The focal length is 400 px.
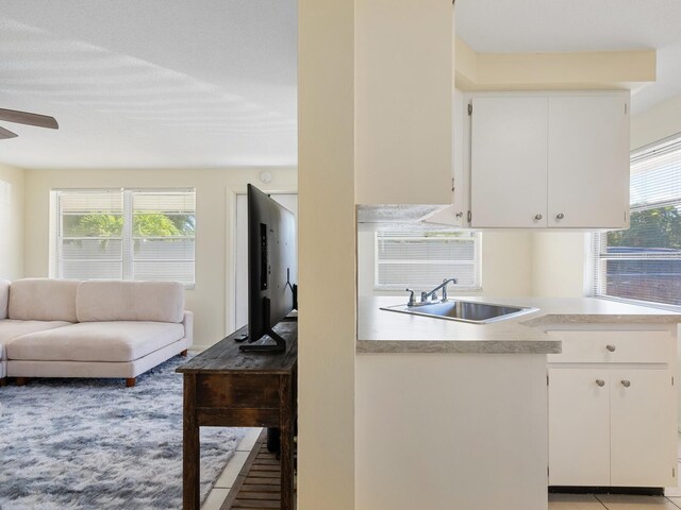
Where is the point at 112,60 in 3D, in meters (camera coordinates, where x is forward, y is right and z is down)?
(2.33, -1.32, -1.13)

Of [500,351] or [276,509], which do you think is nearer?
[500,351]

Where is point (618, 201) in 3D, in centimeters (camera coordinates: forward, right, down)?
(236, 163, -31)

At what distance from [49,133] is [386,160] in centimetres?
372

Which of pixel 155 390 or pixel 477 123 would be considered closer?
pixel 477 123

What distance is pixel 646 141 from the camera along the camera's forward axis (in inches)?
116

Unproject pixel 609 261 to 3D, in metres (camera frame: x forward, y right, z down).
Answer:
(3.33, 2.22, 0.06)

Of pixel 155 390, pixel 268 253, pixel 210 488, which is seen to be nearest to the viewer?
pixel 268 253

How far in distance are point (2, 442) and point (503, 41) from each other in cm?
384

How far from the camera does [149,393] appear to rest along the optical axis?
3.45m

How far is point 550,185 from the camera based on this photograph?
7.79 ft

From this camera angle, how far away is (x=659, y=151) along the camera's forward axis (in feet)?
9.37

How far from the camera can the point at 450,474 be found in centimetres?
146

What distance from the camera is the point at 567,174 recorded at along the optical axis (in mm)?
2367

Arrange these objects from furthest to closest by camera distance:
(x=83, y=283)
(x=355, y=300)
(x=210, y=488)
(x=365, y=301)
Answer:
(x=83, y=283), (x=365, y=301), (x=210, y=488), (x=355, y=300)

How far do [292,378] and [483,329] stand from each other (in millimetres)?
785

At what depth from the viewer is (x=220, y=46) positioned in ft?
7.18

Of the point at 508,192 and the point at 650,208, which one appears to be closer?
the point at 508,192

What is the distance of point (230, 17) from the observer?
6.34 ft

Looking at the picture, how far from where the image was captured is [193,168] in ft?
16.6

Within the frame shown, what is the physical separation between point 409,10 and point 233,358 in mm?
1446

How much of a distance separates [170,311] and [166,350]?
1.55 feet

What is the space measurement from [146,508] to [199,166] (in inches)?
155
